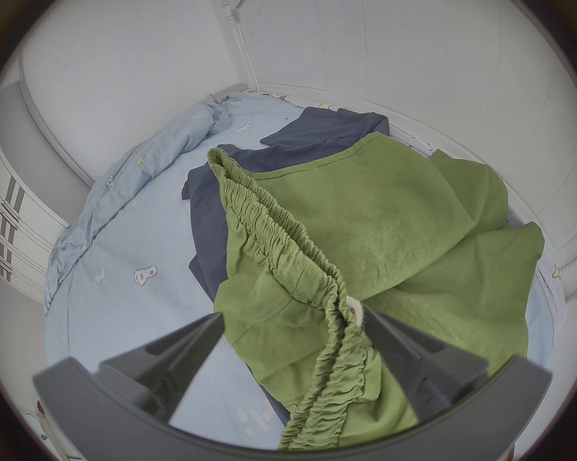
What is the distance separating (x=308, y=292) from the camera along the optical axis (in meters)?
0.094

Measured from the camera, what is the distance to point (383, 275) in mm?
110

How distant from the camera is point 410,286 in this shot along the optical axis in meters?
0.113

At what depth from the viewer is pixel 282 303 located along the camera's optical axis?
0.102 meters

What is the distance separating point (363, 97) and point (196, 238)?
0.457 m

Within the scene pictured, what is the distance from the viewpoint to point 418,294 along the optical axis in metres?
0.103

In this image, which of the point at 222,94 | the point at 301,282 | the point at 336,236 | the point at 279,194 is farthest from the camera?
the point at 222,94

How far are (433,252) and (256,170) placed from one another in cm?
25.5

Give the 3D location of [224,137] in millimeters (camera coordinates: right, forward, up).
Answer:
(-180, 396, 263)

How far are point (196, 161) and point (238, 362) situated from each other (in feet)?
1.386

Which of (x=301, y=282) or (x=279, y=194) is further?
(x=279, y=194)

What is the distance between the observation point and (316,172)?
21.4 cm

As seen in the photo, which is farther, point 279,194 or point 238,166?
point 279,194

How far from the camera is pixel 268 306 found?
0.341 ft

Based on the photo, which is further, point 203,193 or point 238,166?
point 203,193

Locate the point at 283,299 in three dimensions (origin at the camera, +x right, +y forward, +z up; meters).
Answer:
(-0.003, 0.102, -0.046)

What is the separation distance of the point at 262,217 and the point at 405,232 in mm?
121

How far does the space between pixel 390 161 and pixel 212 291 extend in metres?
0.253

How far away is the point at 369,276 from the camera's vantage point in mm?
114

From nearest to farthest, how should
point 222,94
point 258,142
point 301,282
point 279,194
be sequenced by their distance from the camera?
point 301,282
point 279,194
point 258,142
point 222,94

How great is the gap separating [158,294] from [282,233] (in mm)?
223

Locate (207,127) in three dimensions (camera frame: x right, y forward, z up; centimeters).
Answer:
(-23.8, 39.6, 30.6)

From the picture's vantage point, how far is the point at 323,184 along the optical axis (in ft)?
0.649
